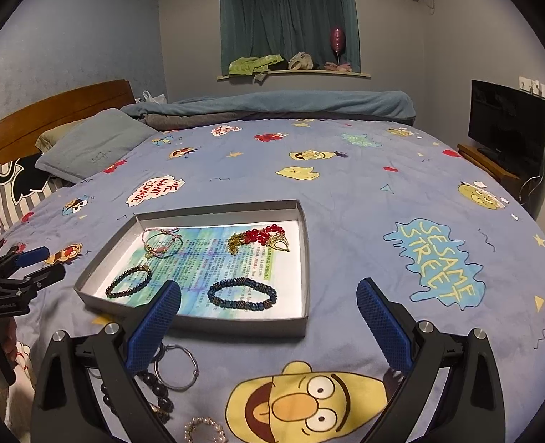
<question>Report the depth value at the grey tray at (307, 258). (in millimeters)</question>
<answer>About 216 mm.</answer>
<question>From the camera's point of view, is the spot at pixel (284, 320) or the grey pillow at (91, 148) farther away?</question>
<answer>The more distant is the grey pillow at (91, 148).</answer>
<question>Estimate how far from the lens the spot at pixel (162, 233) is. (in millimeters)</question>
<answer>I'd say 339 mm.</answer>
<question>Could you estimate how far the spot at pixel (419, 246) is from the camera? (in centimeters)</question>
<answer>Estimated at 25.5 cm.</answer>
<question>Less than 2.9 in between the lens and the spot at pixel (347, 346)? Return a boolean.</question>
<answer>False</answer>
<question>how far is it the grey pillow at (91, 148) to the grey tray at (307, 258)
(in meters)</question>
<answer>Roughly 1.097 m in a straight line.</answer>
